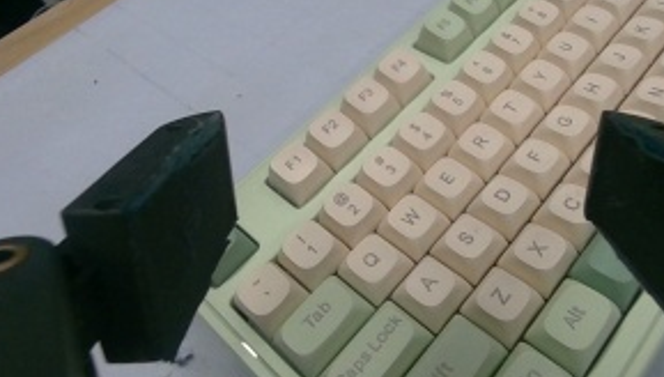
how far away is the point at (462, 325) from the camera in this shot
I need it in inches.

5.3

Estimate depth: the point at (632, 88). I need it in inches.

6.8

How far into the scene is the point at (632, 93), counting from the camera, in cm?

16.6

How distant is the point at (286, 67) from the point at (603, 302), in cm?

20.0

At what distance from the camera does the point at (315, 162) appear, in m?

0.176

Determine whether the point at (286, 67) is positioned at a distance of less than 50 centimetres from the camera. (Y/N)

Y

